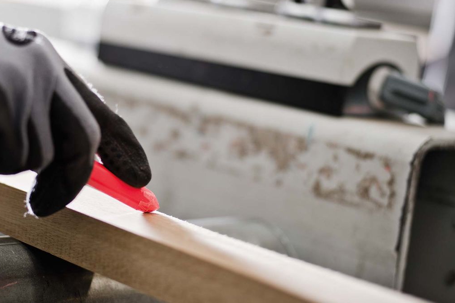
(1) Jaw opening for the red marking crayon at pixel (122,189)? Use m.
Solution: About 0.01 m across.
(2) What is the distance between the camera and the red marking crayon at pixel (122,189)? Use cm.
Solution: 50 cm from the camera.
